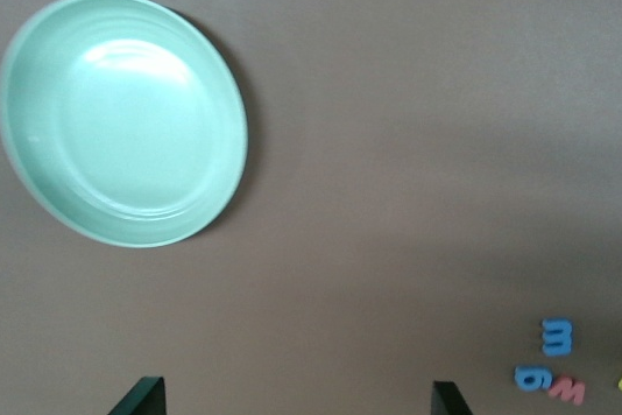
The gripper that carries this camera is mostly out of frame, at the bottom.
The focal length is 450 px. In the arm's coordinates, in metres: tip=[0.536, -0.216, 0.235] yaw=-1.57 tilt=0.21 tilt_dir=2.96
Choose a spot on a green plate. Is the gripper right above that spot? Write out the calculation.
Green plate: pixel (122, 119)
Where the gripper would land: (326, 220)
Error right in the picture ~ -0.169 m
Error up in the picture ~ 0.090 m
Picture right, in the arm's axes = (cos(yaw), sin(yaw)) = (cos(-1.57), sin(-1.57)) = (0.001, -1.000)
Picture up, in the arm's axes = (-sin(yaw), cos(yaw)) = (1.000, 0.001)
Move = error right * picture right + error up * picture up = -0.169 * (0.001, -1.000) + 0.090 * (1.000, 0.001) = (0.090, 0.169) m
Target = tip + move = (0.536, -0.216) + (0.090, 0.169) = (0.626, -0.047) m
Distance to move = sqrt(0.090**2 + 0.169**2) = 0.191 m
Lined up (within 0.02 m)? 0.191 >= 0.02, so no
